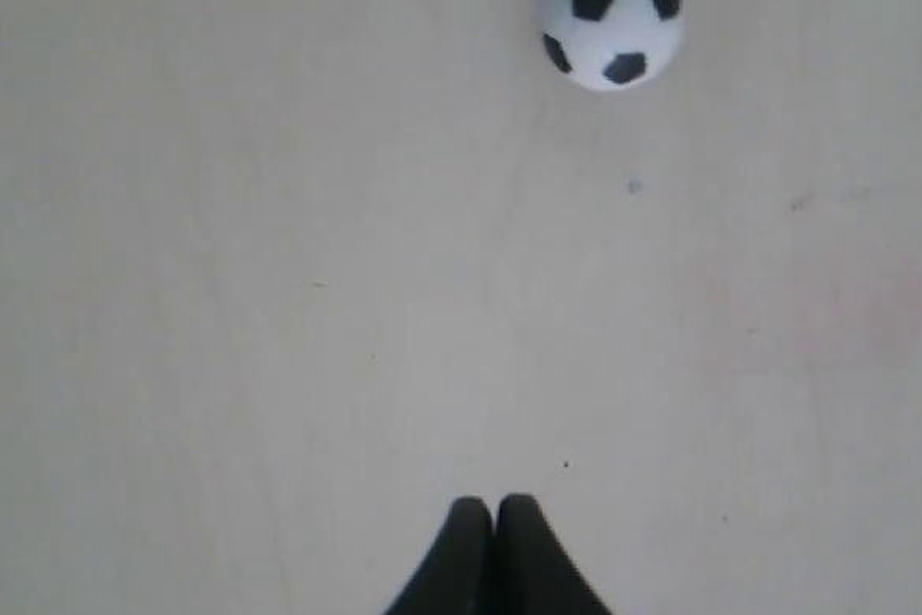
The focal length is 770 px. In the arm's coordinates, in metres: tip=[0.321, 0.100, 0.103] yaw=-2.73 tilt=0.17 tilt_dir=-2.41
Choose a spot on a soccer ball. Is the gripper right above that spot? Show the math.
Soccer ball: at (610, 46)
Where the gripper would land: (433, 341)
Error right in the image: about 0.038 m
Error up in the image: about 0.079 m
Image right, in the arm's axes = (cos(yaw), sin(yaw)) = (cos(-2.73), sin(-2.73)) = (-0.916, -0.400)
Image up, in the arm's axes = (-sin(yaw), cos(yaw)) = (0.400, -0.916)
Move = error right * image right + error up * image up = 0.038 * (-0.916, -0.400) + 0.079 * (0.400, -0.916) = (-0.003, -0.088) m
Target = tip + move = (0.321, 0.100) + (-0.003, -0.088) = (0.318, 0.012) m
Distance to move = sqrt((-0.003)^2 + (-0.088)^2) = 0.088 m
Lined up (within 0.02 m)? 0.088 >= 0.02, so no
